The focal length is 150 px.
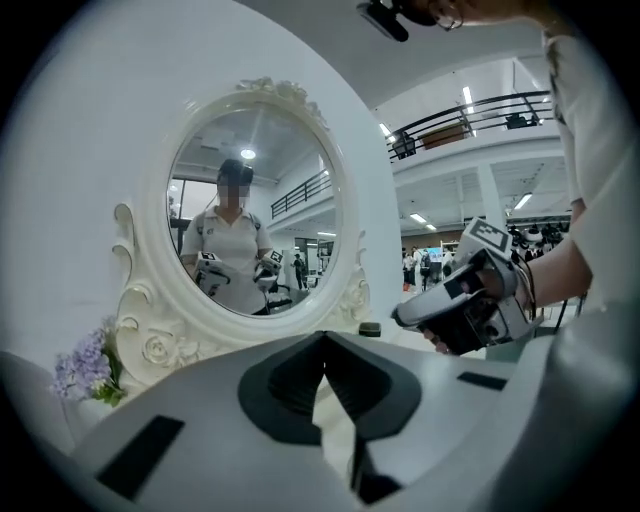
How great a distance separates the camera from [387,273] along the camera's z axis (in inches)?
27.53

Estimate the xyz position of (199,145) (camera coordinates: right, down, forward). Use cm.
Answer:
(-25.4, -23.2, 22.3)

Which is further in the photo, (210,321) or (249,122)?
(249,122)

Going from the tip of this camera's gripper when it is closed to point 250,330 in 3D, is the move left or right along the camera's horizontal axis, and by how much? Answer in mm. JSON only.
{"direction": "left", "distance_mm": 137}

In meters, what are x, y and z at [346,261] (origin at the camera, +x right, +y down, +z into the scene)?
(0.078, 0.018, 0.448)

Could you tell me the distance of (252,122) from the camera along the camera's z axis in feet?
0.974

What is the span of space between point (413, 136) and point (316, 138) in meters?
3.459

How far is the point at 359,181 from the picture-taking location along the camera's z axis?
53.9 cm

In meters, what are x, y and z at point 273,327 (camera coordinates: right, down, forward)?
(-0.094, 0.144, 0.277)

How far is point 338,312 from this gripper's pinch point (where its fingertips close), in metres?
0.334

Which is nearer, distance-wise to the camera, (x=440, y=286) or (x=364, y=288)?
(x=440, y=286)

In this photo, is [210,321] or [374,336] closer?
[210,321]

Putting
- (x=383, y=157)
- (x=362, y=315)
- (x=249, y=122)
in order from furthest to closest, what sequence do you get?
(x=383, y=157), (x=362, y=315), (x=249, y=122)

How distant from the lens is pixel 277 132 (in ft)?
1.138

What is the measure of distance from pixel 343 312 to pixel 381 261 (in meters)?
0.328

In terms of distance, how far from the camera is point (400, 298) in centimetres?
85.2

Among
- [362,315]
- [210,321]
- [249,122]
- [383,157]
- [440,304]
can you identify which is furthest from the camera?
[383,157]

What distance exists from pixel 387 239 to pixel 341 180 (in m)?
0.408

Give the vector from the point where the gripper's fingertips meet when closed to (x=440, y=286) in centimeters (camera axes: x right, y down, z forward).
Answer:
(12.0, -2.0, 2.4)

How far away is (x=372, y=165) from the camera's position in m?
0.659

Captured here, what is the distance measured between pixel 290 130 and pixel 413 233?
18.919ft

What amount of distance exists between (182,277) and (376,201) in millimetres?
721

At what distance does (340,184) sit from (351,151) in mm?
189

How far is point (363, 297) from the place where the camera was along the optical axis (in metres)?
0.479

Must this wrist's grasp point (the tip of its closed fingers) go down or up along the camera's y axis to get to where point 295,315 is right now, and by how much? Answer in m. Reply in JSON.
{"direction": "down", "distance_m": 0.083}

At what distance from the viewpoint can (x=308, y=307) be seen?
356mm

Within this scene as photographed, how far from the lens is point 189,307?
7.44 inches
